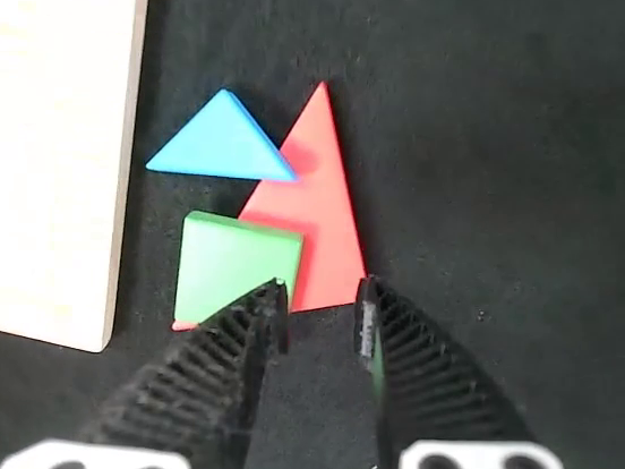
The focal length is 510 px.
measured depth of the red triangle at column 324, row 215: 16.1cm
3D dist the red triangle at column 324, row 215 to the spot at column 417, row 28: 6.1cm
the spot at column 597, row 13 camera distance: 13.9cm
